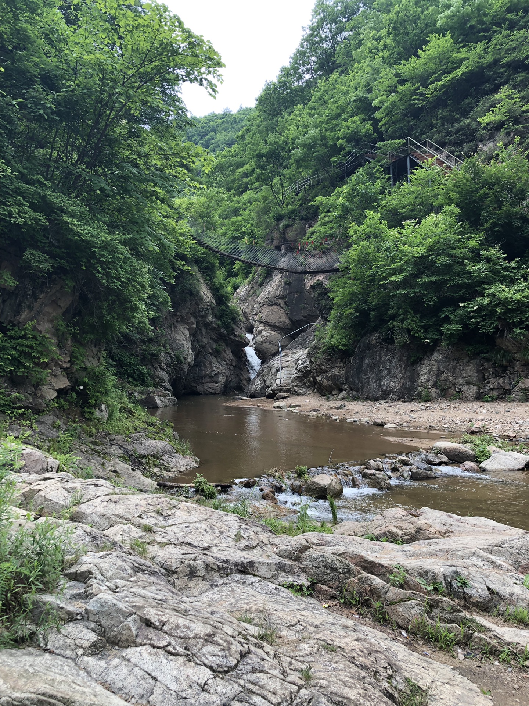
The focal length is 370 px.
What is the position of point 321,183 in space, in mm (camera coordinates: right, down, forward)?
(5501, -16187, 35062)

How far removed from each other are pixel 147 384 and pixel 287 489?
48.9 ft

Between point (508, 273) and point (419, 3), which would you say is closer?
point (508, 273)

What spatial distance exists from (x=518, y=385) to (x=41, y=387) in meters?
16.2

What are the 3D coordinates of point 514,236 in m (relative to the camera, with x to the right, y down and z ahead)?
(11.70, -5.47, 17.17)

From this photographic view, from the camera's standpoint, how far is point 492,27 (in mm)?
25609

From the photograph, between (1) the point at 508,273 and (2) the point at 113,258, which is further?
(1) the point at 508,273

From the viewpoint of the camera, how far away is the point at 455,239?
1700 cm

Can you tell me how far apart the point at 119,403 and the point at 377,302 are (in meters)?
15.1

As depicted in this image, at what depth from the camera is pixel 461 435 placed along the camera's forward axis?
39.8 feet

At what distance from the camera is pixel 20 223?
7.27m

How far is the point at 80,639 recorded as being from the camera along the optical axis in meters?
1.87

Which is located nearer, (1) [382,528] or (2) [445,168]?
(1) [382,528]

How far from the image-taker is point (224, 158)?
47.6m

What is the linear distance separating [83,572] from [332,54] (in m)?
59.2

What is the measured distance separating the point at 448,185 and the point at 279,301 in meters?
16.7

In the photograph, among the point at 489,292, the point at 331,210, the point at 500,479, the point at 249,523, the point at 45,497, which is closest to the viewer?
the point at 45,497

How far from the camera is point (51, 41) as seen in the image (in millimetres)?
8773

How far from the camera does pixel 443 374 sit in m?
17.0

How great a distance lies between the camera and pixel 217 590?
3039mm

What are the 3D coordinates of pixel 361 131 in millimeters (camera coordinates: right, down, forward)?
(8208, -18697, 30953)

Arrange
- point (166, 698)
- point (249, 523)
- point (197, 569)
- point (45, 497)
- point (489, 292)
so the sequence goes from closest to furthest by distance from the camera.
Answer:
point (166, 698) → point (197, 569) → point (45, 497) → point (249, 523) → point (489, 292)

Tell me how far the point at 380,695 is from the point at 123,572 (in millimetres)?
1808
